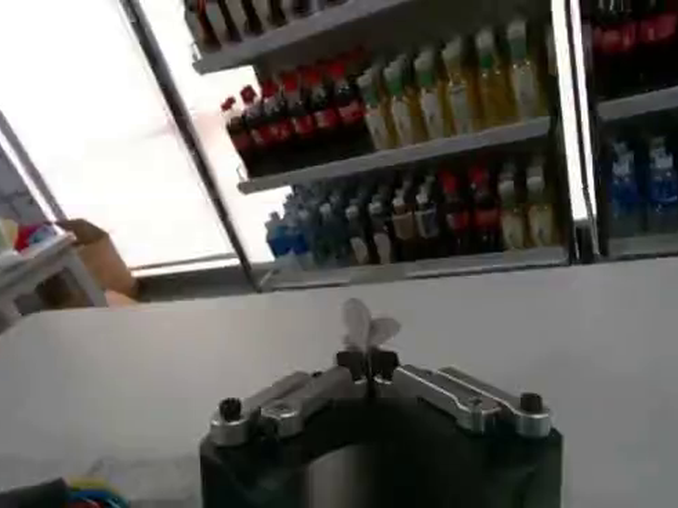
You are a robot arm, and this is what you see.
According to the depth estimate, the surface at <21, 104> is 2.51 m from the camera.
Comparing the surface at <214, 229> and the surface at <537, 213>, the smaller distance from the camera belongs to the surface at <537, 213>.
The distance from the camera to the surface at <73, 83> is 2.30 m.
